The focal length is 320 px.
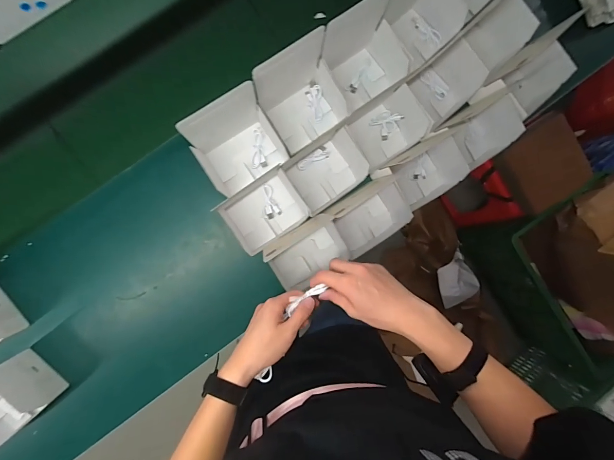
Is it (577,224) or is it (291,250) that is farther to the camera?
(577,224)

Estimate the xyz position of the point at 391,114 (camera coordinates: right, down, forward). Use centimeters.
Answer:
(19.0, -25.9, 71.3)

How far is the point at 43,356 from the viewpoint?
0.691 meters

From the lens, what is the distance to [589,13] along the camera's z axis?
760 millimetres

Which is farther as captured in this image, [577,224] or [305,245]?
[577,224]

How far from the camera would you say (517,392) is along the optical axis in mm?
377

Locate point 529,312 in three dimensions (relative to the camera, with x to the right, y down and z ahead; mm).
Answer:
(946, 352, 1348)

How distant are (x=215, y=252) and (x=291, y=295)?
299 millimetres

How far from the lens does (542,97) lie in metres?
0.713

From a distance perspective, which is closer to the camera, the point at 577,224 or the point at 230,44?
the point at 230,44

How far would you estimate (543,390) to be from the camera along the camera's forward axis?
1.441 m

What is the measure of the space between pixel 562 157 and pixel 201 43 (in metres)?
1.212

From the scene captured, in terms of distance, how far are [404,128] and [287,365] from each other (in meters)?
0.562

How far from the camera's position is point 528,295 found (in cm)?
130.0

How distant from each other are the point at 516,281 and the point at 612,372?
481mm

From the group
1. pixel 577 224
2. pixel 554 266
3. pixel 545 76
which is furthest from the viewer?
pixel 554 266

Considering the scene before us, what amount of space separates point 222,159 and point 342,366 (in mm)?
470

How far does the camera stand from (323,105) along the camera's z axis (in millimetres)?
699

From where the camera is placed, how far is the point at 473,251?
4.699 feet

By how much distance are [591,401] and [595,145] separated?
110.6 cm

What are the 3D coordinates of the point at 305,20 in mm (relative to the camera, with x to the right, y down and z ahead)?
(-4, -484, 731)

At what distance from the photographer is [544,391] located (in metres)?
1.433

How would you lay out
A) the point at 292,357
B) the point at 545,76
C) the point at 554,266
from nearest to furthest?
the point at 292,357 < the point at 545,76 < the point at 554,266
